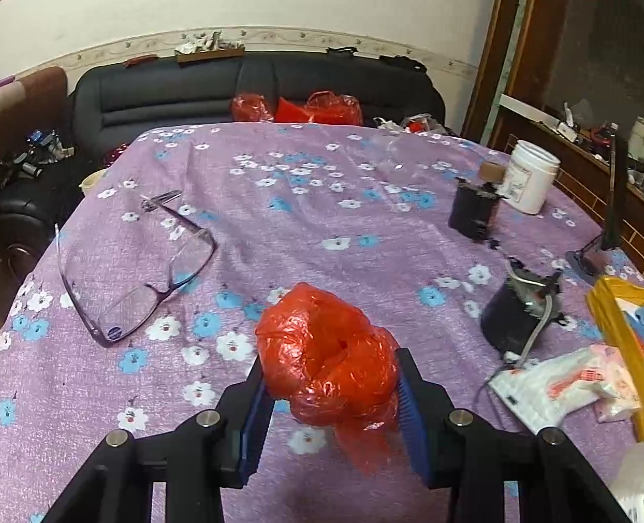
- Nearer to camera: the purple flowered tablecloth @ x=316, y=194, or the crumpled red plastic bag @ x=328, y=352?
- The crumpled red plastic bag.
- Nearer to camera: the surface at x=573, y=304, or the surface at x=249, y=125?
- The surface at x=573, y=304.
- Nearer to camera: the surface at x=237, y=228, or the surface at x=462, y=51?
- The surface at x=237, y=228.
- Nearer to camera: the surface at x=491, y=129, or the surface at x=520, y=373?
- The surface at x=520, y=373.
